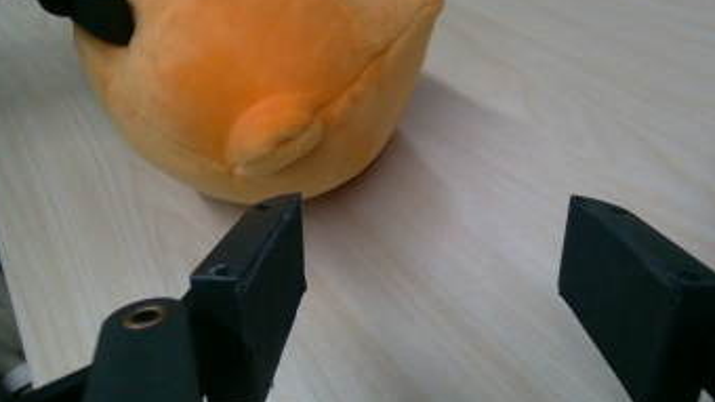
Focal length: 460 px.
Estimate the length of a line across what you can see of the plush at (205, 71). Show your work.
True size: about 12.6 cm
Endpoints: (87, 71), (419, 71)
Apparent size = 419 - 87 = 332 px
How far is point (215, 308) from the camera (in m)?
0.07
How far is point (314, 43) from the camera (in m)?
0.15
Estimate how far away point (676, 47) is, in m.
0.24
